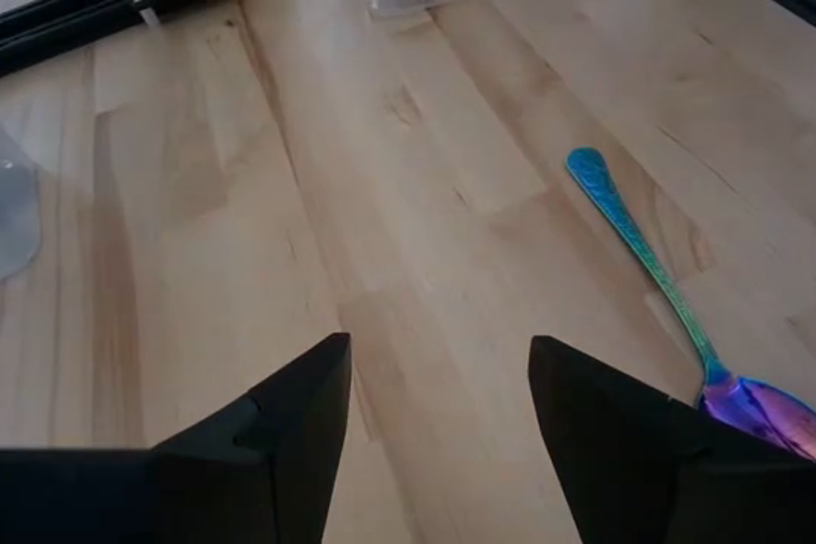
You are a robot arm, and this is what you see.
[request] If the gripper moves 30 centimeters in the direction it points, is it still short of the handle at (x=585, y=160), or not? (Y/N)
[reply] N
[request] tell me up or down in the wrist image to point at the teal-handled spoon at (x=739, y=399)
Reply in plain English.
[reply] Down, toward the teal-handled spoon at (x=739, y=399).
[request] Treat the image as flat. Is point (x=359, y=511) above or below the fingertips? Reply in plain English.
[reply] Point (x=359, y=511) appears below the fingertips in the image.
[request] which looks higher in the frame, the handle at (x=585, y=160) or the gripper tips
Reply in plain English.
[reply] The handle at (x=585, y=160) is higher in the frame.
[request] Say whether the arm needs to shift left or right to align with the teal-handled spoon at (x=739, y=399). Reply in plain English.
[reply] I'd say right.
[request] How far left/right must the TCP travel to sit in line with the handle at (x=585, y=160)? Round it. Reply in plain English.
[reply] 9 centimeters to the right, more or less.
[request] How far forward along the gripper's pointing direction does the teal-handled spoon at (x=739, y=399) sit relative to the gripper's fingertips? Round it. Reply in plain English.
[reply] Close to 6 centimeters.
